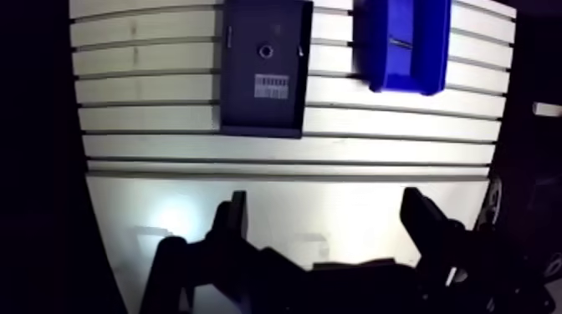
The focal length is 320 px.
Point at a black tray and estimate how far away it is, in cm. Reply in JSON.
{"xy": [264, 109], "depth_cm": 49.1}
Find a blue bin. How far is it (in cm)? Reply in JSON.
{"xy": [427, 50], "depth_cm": 42.9}
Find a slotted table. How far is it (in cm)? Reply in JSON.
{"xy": [167, 150], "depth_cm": 52.1}
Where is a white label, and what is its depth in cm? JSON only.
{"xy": [272, 86], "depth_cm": 47.8}
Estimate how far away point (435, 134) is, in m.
0.517
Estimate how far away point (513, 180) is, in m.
1.561
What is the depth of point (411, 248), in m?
0.605
